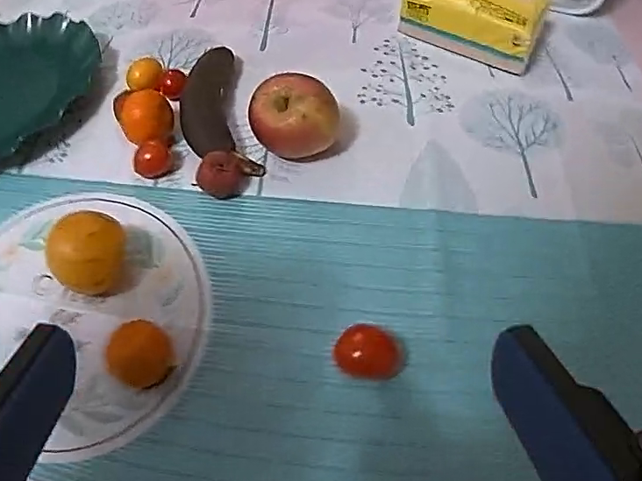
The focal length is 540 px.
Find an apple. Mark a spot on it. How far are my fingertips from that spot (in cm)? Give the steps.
Where the fingertips would meet: at (288, 324), depth ~ 12.9 cm
Apple: at (293, 114), depth ~ 38.2 cm
Forward = object depth - fingertip depth = 38.2 - 12.9 = 25.3 cm
Right of the fingertips ~ 0.6 cm
Down from the fingertips ~ -8.1 cm
Total distance = sqrt(forward**2 + right**2 + down**2) = sqrt(25.3**2 + 0.6**2 + (-8.1)**2) = 26.6 cm
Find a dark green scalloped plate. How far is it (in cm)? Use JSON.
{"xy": [6, 86], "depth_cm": 49.7}
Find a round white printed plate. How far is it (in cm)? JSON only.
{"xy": [1, 292], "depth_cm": 34.3}
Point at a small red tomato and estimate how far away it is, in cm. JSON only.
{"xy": [367, 350], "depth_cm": 28.5}
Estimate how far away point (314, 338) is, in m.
0.318
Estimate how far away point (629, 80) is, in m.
0.477
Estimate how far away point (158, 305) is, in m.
0.336
